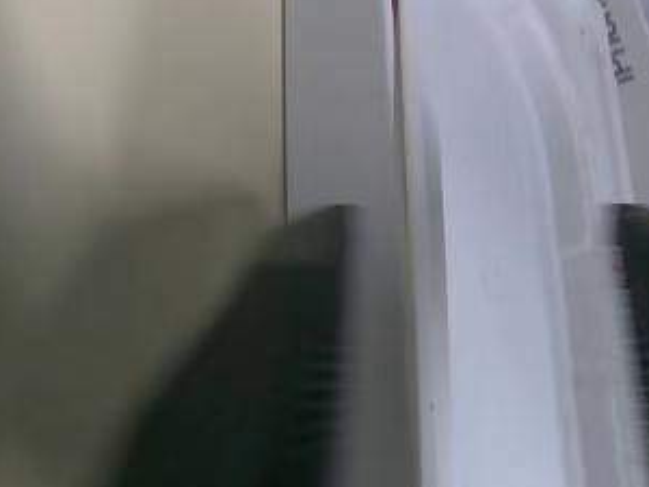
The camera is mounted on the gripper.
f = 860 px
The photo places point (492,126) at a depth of 191 mm.
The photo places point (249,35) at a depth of 135 mm.
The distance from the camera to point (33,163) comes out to 102 mm.
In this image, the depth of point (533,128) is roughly 207 mm.
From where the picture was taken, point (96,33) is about 113 mm away.
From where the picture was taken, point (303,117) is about 135 mm away.
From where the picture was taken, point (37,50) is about 105 mm away.
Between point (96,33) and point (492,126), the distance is 104 mm.
